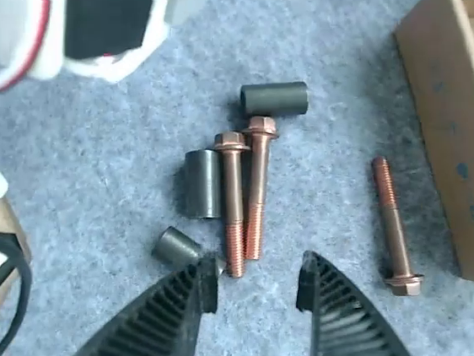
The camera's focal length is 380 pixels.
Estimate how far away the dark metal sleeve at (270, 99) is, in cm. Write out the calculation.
Physical size ≈ 3.5 cm
Endpoints: (240, 101), (307, 97)
Size in pixels = √((307 − 240)² + (101 − 97)²) = 67 px
Depth = focal length × physical size ÷ size in pixels = 380 × 3.5 ÷ 67 = 19.9 cm
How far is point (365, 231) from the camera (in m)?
0.210
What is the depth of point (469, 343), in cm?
21.0
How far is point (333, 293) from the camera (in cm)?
10.5
